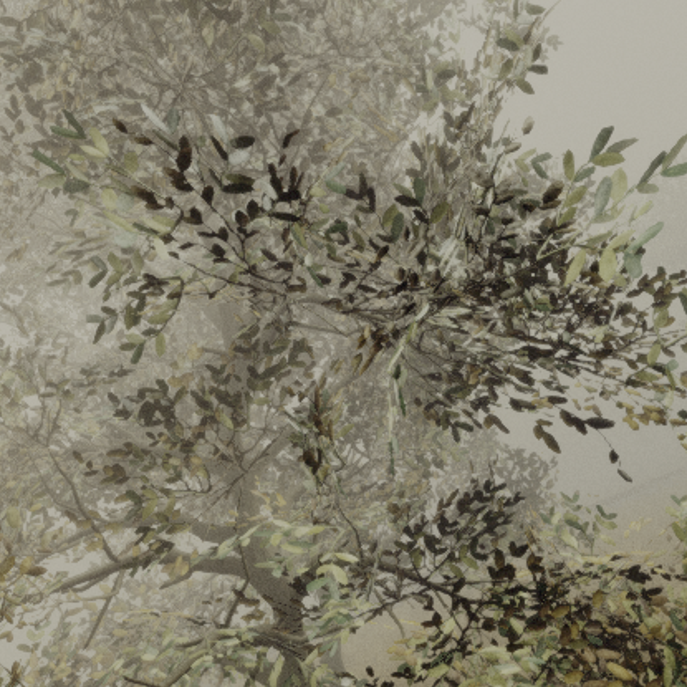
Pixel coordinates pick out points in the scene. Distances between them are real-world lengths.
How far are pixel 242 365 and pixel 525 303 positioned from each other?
17.6ft

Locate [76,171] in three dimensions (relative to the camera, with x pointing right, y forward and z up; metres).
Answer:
(-1.16, 2.23, 0.76)

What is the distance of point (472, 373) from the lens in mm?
3860

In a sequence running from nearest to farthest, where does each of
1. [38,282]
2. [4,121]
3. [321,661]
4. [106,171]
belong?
[106,171] → [4,121] → [38,282] → [321,661]

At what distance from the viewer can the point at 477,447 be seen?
15.9 metres

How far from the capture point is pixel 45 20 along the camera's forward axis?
408 centimetres

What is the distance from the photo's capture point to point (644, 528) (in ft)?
79.1

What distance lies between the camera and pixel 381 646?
1866cm

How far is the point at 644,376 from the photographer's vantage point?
3.86m

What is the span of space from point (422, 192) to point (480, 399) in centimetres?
243

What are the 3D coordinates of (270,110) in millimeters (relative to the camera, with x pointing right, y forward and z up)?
(-694, 4826, 2242)

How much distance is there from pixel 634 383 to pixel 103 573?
576cm

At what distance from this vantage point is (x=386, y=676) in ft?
44.5

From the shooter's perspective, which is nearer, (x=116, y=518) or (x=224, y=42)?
(x=224, y=42)

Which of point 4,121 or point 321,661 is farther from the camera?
point 321,661

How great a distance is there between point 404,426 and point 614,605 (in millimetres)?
4675

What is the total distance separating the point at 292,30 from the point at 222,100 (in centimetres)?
145

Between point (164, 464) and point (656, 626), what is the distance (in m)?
4.43

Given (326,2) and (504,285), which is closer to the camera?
(504,285)

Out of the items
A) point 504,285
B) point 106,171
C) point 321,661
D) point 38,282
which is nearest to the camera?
point 504,285

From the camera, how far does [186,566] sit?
4844 mm

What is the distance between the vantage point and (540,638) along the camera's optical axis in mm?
4679
